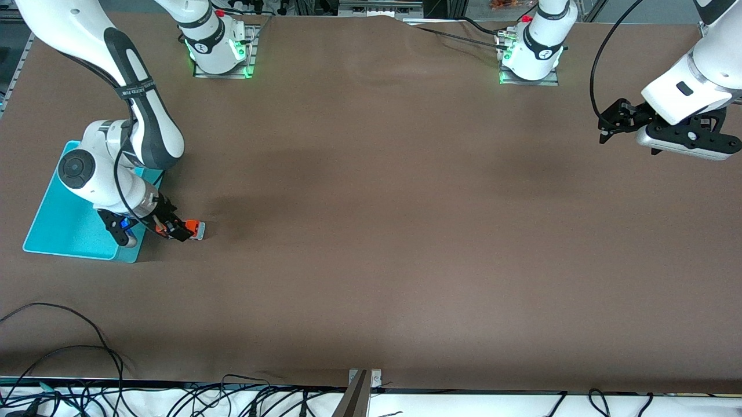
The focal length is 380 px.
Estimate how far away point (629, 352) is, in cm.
98.3
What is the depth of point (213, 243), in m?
1.071
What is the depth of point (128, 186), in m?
0.738
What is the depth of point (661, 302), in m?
1.024
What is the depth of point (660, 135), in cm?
51.3
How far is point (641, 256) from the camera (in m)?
1.063
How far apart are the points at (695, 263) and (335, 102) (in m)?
1.150
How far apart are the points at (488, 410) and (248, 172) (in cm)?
92.6
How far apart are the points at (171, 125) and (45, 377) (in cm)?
79.0
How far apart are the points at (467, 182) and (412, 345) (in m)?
0.493
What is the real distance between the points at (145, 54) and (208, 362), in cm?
103.2
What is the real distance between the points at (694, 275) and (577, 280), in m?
0.329
